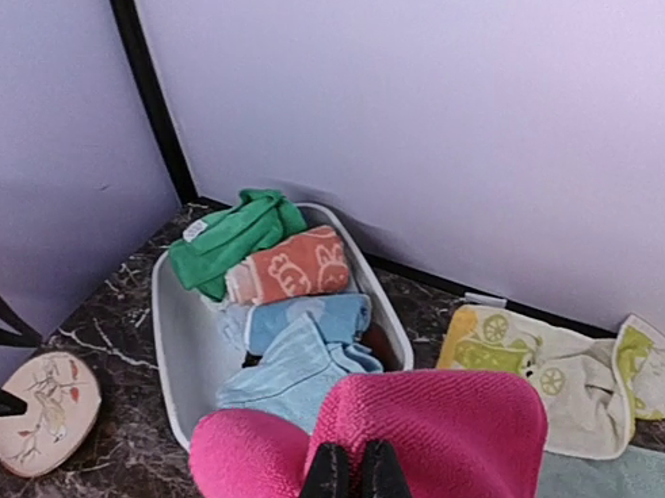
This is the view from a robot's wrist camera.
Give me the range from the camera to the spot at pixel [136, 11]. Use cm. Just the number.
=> 65
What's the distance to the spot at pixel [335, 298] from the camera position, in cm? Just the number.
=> 52
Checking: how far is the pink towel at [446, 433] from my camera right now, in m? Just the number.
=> 0.10
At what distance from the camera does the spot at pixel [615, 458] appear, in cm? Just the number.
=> 41
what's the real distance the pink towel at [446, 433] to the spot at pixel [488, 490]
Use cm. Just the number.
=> 2
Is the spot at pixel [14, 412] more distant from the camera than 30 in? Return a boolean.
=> False
